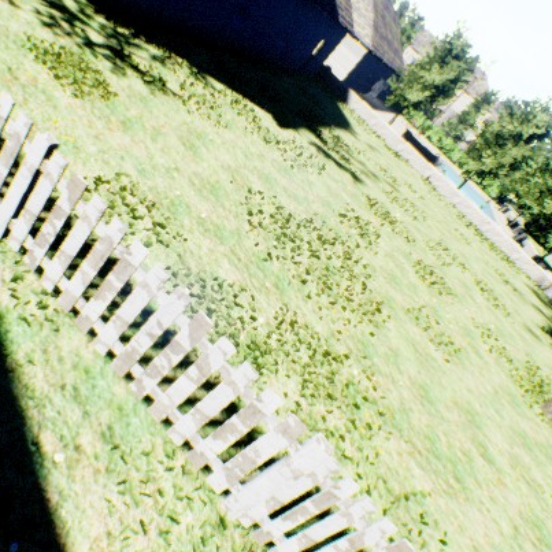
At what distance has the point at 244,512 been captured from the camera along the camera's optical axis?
13.5 feet

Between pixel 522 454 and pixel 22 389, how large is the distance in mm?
9596

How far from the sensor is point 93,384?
4.07 meters

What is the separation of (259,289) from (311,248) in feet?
8.95

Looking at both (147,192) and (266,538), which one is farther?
(147,192)

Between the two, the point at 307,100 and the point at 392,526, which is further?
the point at 307,100

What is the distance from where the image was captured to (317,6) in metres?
19.2

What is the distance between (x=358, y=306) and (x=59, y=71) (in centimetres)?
710

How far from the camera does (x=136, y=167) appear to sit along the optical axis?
6.87 meters

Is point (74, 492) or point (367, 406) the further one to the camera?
point (367, 406)

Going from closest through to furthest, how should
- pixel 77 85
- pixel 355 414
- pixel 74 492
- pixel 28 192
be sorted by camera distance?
pixel 74 492, pixel 28 192, pixel 355 414, pixel 77 85

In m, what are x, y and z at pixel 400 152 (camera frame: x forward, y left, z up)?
(29.22, -8.29, 8.37)

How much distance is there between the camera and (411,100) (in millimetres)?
28689

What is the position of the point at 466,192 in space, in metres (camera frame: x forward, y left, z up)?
(51.49, -21.94, 9.93)

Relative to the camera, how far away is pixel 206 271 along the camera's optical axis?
634 cm

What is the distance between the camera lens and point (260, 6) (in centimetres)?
1661

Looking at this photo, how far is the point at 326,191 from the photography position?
12.9 metres

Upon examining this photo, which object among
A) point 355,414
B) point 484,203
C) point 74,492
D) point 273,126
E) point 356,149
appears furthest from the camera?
point 484,203

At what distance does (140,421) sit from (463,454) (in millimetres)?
6016

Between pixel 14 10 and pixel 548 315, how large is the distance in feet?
83.9

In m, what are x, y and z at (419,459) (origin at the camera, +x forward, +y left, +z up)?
(6.92, -2.10, -2.67)

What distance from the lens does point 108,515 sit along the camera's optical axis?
11.5 ft

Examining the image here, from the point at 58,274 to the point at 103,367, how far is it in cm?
100
